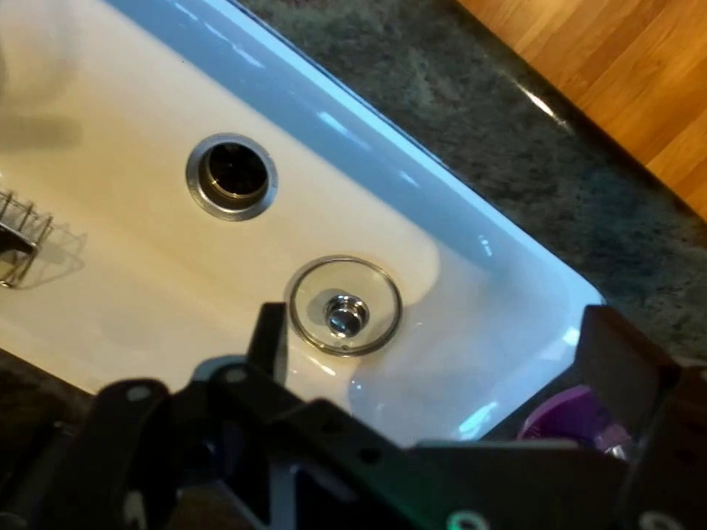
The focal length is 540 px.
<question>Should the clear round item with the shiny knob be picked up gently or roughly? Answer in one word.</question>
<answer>Gently</answer>
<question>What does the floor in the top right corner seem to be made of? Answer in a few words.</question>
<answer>Wood, or something wood-like</answer>
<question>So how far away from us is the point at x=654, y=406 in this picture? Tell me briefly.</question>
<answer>Somewhere near 127 millimetres.</answer>
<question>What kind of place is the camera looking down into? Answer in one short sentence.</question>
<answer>It is looking down into a white kitchen sink.</answer>
